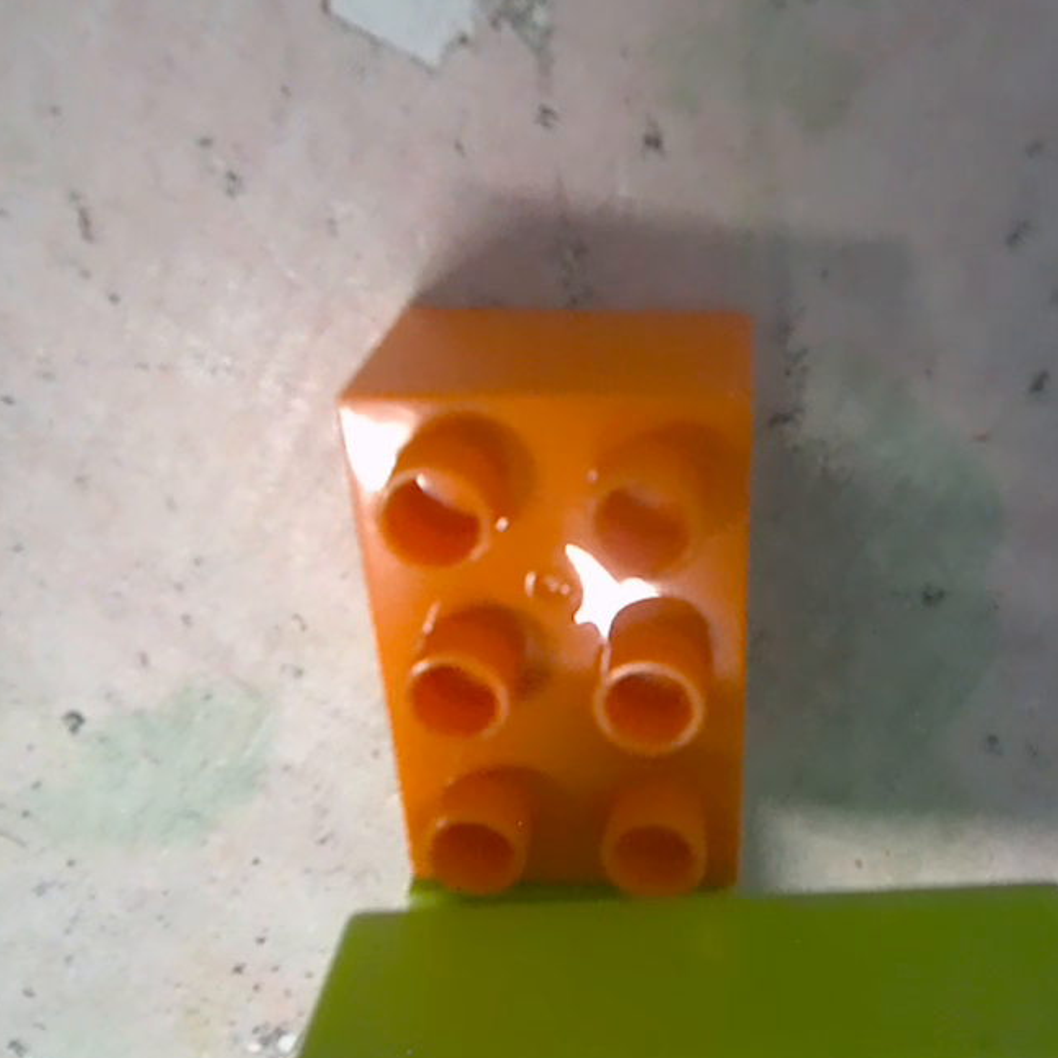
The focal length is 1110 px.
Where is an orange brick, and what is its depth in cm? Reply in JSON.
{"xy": [546, 436], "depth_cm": 8.5}
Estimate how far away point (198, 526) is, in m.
0.114
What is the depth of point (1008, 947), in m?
0.087
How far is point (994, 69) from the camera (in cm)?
9.2
